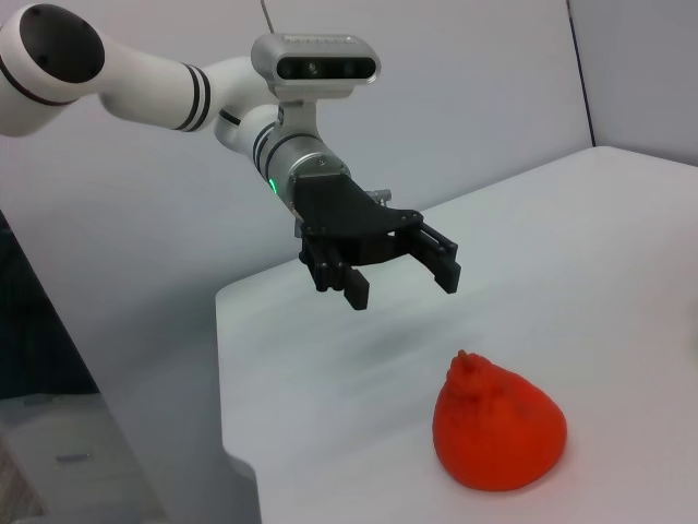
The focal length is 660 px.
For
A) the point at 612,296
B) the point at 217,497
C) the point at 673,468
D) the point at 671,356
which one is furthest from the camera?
the point at 217,497

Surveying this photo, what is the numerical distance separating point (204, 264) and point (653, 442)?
0.64 m

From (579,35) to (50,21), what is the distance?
741 mm

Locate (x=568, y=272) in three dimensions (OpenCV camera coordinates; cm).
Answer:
(20.3, 0.8, 63.3)

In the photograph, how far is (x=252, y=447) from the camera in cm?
52.6

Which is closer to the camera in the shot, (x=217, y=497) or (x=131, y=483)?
(x=217, y=497)

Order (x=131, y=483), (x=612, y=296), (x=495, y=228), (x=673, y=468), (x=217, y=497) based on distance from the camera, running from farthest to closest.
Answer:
(x=131, y=483), (x=217, y=497), (x=495, y=228), (x=612, y=296), (x=673, y=468)

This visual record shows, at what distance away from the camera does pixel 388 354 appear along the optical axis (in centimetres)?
59.4

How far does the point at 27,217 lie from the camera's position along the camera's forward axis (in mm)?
822

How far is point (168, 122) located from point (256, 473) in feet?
0.94

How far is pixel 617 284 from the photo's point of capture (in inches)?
23.06

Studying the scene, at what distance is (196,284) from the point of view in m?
0.90

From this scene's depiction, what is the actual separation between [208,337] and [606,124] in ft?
2.11

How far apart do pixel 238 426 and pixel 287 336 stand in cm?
14.7

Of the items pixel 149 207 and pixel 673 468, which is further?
pixel 149 207

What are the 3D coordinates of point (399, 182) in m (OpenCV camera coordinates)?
(0.061, -0.114, 0.933)

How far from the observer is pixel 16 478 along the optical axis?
1533mm

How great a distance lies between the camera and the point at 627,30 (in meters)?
0.85

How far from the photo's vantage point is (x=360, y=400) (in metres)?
0.54

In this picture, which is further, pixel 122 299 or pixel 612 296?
pixel 122 299

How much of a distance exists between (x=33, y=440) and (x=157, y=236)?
0.90 m

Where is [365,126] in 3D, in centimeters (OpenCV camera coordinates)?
(1.3, -18.7, 89.7)

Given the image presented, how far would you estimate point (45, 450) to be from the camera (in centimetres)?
151.4
